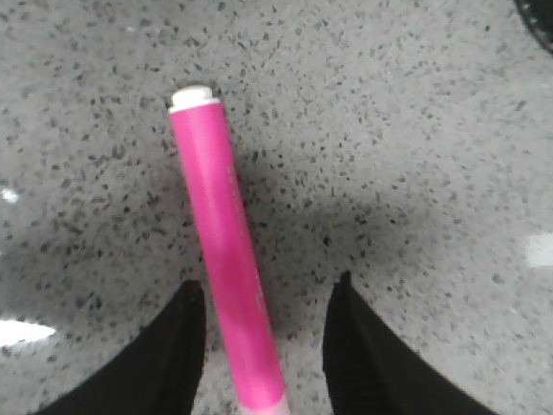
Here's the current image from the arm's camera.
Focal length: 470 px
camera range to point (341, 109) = 16.3 cm.
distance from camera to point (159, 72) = 14.4 cm.
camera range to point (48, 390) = 14.2 cm.
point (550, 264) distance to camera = 19.7 cm.
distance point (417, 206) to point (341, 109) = 4.6 cm.
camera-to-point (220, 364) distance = 16.0 cm.
